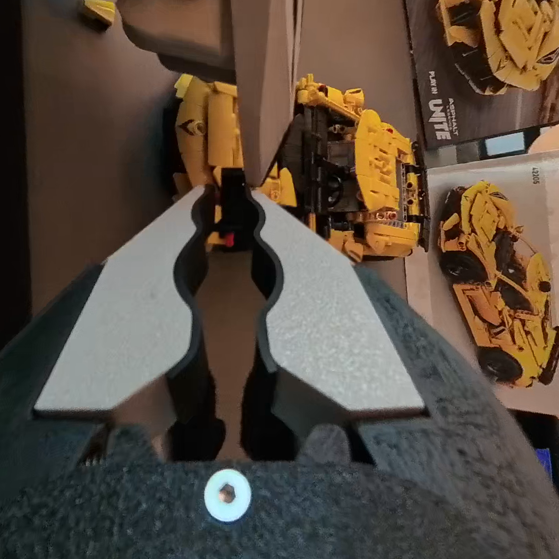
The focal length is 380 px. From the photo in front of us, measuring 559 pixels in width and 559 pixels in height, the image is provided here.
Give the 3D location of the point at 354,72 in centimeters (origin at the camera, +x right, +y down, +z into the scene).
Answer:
(7.7, -22.2, 39.2)

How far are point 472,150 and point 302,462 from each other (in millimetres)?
707

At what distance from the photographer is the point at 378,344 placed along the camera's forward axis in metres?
0.08

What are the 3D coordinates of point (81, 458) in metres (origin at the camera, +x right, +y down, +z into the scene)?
(-0.030, 0.026, 0.058)

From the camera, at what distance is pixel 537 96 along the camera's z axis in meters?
0.47

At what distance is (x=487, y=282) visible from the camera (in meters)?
0.45

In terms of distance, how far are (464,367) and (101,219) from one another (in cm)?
16.9

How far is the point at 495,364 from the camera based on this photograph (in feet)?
1.53

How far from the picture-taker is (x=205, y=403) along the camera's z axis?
9.42 inches

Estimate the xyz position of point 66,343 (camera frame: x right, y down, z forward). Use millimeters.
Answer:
(-42, 12, 73)

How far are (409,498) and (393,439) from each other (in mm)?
11

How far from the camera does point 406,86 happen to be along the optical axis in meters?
0.50

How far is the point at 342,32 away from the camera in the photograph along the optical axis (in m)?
0.37

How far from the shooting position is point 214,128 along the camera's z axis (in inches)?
7.43

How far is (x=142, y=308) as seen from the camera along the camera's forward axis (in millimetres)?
81

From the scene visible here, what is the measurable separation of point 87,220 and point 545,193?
43.7cm
